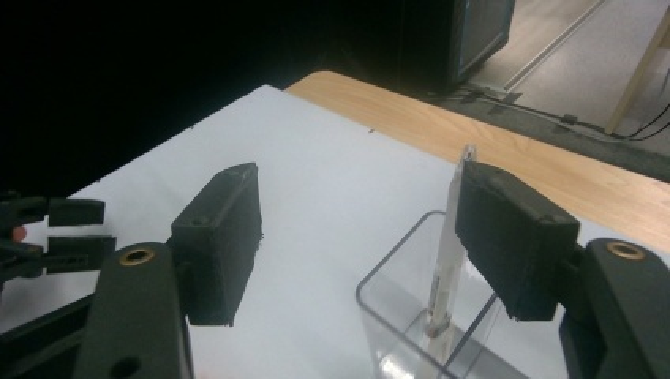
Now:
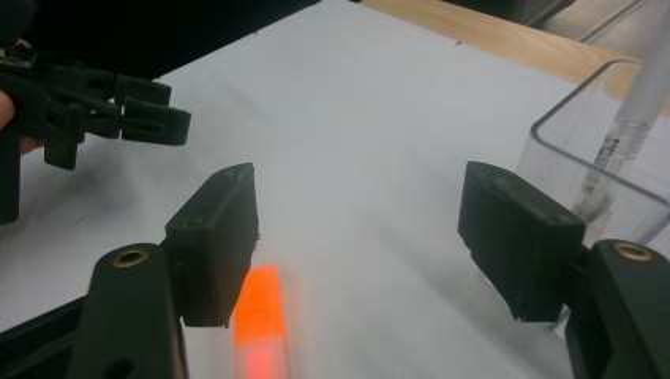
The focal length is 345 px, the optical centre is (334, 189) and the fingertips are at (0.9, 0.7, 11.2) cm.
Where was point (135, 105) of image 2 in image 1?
[58, 241]
